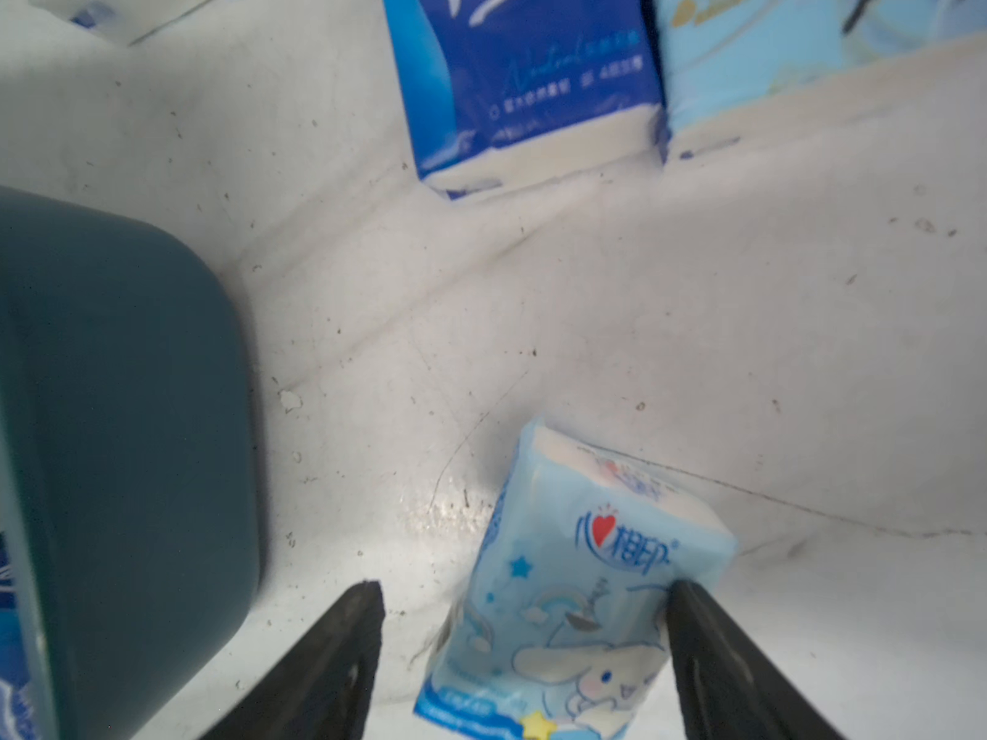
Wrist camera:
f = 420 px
Operator: For pointing straight at the blue pack seen at x=510, y=70, is the needed shift up or down in the camera frame?
Robot: Up
Operator: How far does the light-blue pack seen at x=551, y=651 sit from the gripper fingertips? Round it.
Robot: About 0.01 m
Operator: How much more must the gripper move forward for its fingers to be level with the blue pack seen at x=510, y=70? Round it.
Robot: About 0.03 m
